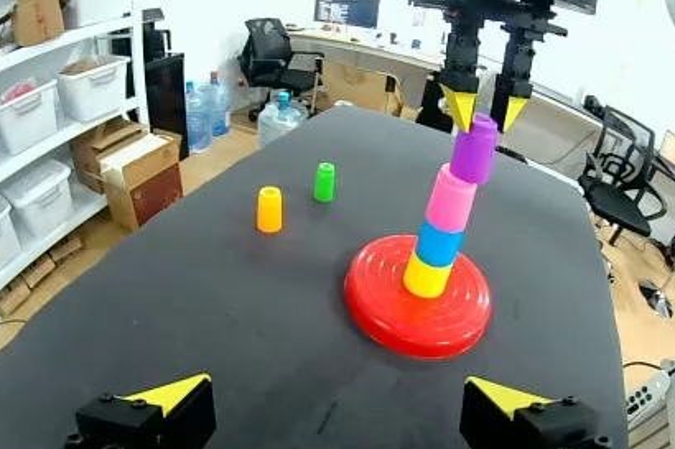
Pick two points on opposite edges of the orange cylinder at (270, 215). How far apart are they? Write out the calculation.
Physical size ≈ 6.6 cm
Edge pixels: (270, 186), (270, 234)
Size in pixels = 234 - 186 = 48 px
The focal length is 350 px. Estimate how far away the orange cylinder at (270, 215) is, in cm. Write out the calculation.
Distance = focal length × physical size / size in pixels = 350 × 6.6 / 48 = 48.1 cm
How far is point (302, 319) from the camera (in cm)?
37.0
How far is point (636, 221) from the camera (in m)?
1.476
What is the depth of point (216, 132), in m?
2.453
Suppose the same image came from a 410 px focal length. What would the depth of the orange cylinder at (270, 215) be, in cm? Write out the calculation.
Distance = focal length × physical size / size in pixels = 410 × 6.6 / 48 = 56.4 cm
